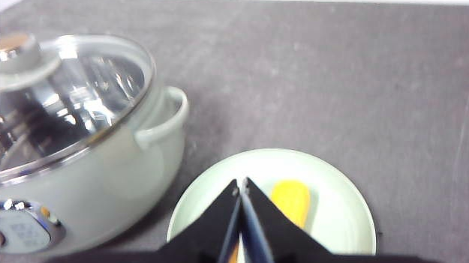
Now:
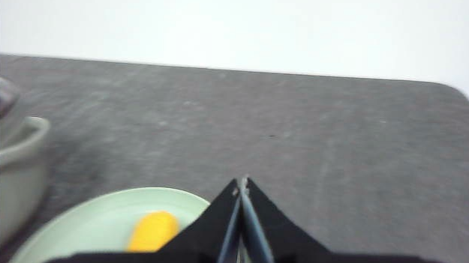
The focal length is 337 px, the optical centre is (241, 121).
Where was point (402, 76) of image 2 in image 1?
out of view
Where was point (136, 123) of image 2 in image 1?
[248, 72]
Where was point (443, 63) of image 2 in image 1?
out of view
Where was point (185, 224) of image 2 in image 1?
[314, 188]
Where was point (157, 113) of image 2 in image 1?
[267, 60]
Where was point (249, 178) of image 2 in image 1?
[375, 140]
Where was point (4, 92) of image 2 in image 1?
[141, 58]
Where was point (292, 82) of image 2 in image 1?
[417, 15]
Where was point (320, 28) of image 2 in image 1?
out of view
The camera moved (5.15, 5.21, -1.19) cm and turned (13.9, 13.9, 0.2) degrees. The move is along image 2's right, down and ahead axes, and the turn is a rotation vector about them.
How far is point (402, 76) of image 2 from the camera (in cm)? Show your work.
Match in image 1: out of view, so can't triangulate
Estimated depth ≈ 74.7 cm
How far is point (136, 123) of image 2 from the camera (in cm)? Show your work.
Match in image 1: (248, 72)
Lens distortion: small
With the camera's turn undone = (248, 72) rotated by (-13.9, -13.9, -0.2) degrees = (165, 155)
Parallax in y = 155 − 123 = 32 px
Pixels from centre = 155 − 121 = 34 px
Depth = (focal length × move down − pixels from centre × move ahead) / parallax = (337 × 5.21 − 34 × (-1.19)) / 32 = (1755.77 − (-40.46)) / 32 = 1796.23 / 32 = 56.1 cm
